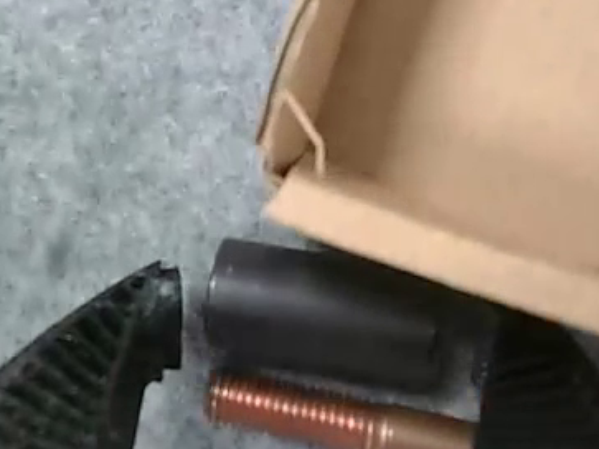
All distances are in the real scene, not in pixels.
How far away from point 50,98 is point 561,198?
0.086m

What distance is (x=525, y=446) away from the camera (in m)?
0.094

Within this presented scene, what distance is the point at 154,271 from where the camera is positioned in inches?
4.68

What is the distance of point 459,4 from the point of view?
0.123 metres

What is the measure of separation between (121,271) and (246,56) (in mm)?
42

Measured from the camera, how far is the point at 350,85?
4.91 inches

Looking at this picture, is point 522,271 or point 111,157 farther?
point 111,157

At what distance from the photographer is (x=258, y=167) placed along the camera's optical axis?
125mm

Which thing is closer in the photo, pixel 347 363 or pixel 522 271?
pixel 522 271

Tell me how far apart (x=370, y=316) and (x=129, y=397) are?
0.122 feet

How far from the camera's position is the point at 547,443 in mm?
94

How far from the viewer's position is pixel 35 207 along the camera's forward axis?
12.6 cm

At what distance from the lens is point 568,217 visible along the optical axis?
0.124m

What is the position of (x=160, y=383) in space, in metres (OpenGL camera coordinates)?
(-0.024, -0.027, -0.129)

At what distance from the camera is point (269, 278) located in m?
0.115

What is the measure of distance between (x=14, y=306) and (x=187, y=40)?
2.17 inches

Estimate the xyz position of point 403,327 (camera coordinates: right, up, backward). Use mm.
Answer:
(15, -15, -114)

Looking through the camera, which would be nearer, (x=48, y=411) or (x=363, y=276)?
(x=48, y=411)

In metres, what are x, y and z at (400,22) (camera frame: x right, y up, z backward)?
(0.016, 0.033, -0.123)

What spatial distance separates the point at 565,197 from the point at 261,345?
2.12 inches

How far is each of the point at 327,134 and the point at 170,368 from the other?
4.7 cm
